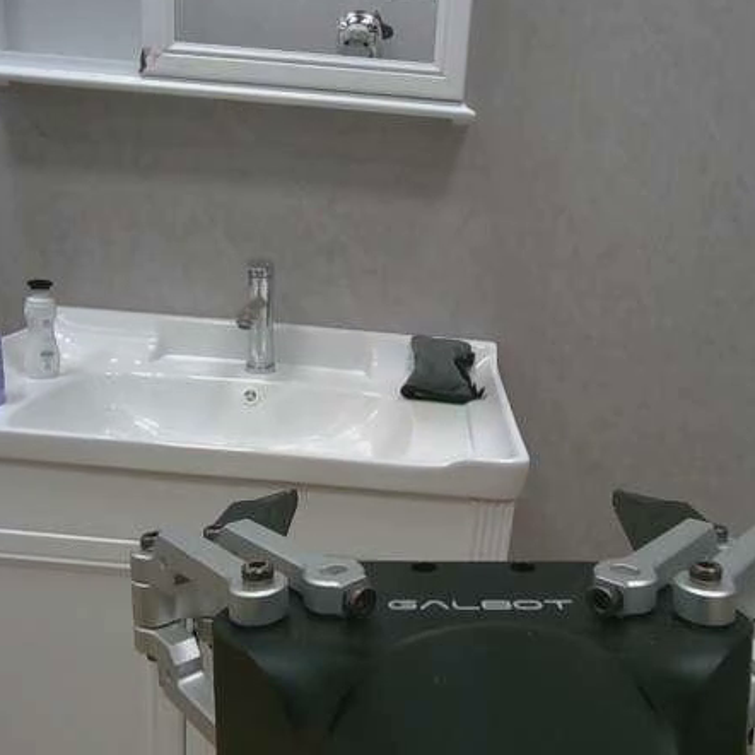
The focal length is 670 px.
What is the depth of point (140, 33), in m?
0.95
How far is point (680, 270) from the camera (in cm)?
113.4
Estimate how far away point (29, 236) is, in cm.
113.8
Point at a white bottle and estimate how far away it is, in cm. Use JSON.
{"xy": [43, 354], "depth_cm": 99.4}
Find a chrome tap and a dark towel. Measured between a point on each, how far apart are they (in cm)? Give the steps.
Chrome tap: pixel (255, 318), depth ≈ 107.7 cm
Dark towel: pixel (441, 361), depth ≈ 106.9 cm
Difference in the image plane ≈ 30.9 cm
Depth difference = 107.7 − 106.9 = 0.8 cm
Total distance = √(difference in the image plane² + depth difference²) = √(30.9² + 0.8²) = 30.9 cm
